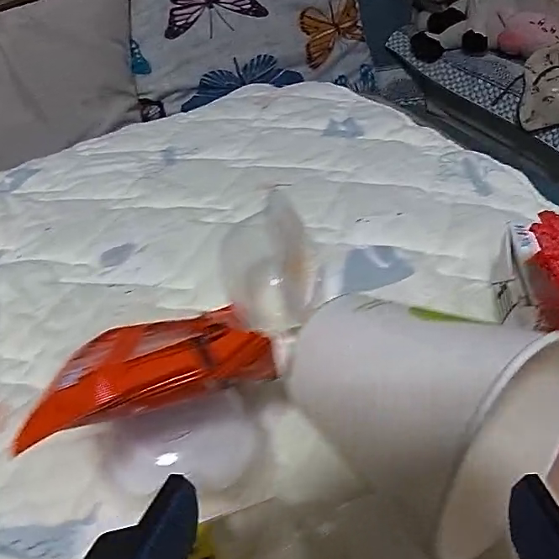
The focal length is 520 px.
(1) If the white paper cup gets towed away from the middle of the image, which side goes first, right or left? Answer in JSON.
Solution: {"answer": "right"}
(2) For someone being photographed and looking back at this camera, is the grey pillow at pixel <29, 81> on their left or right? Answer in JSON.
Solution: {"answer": "right"}
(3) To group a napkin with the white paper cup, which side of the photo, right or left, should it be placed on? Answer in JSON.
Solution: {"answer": "right"}
